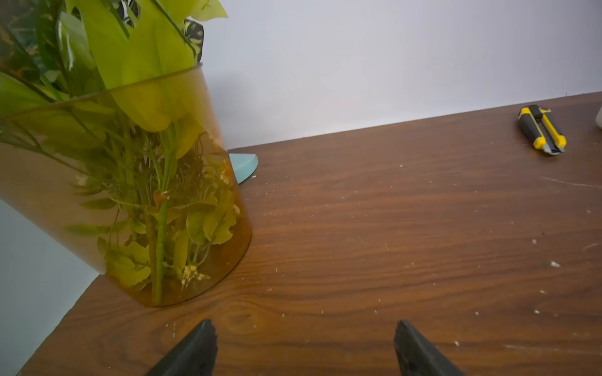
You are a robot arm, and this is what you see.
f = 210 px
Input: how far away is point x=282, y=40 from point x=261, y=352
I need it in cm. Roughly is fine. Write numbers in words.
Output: Forty-eight centimetres.
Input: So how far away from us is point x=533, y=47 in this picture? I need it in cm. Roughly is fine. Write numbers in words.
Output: Forty-one centimetres.
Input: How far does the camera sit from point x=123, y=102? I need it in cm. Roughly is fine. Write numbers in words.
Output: Thirteen centimetres.
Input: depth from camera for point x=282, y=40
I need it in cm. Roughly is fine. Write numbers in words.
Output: Forty-one centimetres.
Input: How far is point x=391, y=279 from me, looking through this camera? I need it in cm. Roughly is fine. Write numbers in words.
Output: Nineteen centimetres.
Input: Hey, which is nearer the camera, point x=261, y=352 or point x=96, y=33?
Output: Point x=96, y=33.
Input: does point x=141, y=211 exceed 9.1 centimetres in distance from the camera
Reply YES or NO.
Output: YES.
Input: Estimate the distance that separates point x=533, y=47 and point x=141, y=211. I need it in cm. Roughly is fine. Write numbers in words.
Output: Sixty-nine centimetres.
